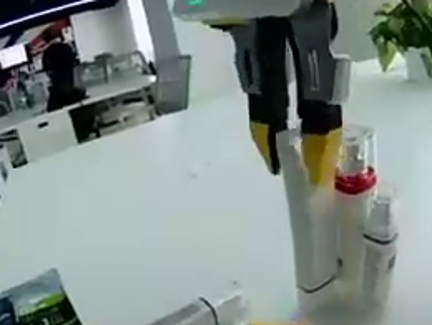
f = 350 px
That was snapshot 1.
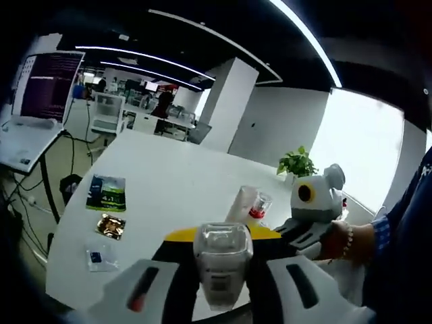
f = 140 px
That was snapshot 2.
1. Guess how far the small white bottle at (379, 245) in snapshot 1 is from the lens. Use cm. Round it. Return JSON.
{"result_cm": 28}
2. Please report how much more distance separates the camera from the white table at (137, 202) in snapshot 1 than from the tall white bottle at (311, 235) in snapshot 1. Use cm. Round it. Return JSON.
{"result_cm": 35}
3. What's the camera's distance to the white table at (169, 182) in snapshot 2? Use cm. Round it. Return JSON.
{"result_cm": 52}
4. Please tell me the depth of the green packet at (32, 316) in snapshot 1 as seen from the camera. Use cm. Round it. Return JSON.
{"result_cm": 37}
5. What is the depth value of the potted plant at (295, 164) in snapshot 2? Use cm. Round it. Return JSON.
{"result_cm": 108}
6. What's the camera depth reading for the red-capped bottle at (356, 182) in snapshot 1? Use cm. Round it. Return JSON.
{"result_cm": 29}
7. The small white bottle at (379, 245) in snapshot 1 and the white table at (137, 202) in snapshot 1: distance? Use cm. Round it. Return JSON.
{"result_cm": 46}
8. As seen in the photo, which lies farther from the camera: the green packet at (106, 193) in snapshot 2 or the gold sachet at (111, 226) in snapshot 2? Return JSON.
{"result": "green packet"}
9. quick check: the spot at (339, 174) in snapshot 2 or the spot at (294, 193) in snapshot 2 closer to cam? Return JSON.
{"result": "spot at (339, 174) in snapshot 2"}
